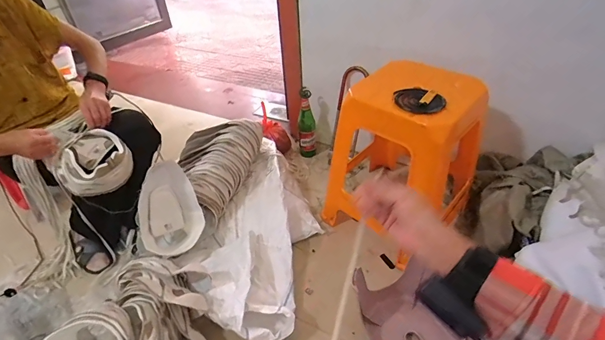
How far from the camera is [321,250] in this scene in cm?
107.9

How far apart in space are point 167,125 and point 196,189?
74.9cm

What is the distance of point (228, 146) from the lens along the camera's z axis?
3.674 ft

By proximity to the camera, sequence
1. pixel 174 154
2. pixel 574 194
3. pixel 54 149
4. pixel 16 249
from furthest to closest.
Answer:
1. pixel 174 154
2. pixel 16 249
3. pixel 574 194
4. pixel 54 149

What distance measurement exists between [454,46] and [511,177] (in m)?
0.497

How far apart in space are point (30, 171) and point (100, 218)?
221mm

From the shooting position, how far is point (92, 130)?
0.871 meters

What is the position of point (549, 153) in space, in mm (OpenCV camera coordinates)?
(829, -55, 1139)

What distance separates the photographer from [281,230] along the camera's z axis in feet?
3.469

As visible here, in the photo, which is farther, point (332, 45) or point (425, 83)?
point (332, 45)

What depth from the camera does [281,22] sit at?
129.4 cm

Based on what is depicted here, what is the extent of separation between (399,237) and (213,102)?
181.9cm

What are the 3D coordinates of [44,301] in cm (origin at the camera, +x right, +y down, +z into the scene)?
(-74.7, 38.0, 98.2)

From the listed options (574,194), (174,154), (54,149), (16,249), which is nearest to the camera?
(54,149)

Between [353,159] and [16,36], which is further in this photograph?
[353,159]

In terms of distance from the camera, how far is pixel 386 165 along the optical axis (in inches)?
56.49

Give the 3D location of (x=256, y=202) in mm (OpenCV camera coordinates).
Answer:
(-154, 109, 1133)

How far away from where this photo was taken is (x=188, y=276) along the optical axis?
0.921 metres

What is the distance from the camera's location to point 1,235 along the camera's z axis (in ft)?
4.000

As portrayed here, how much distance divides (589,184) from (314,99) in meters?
0.964

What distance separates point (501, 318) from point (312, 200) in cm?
94.7

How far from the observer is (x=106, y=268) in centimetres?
107.7

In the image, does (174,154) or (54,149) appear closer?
(54,149)
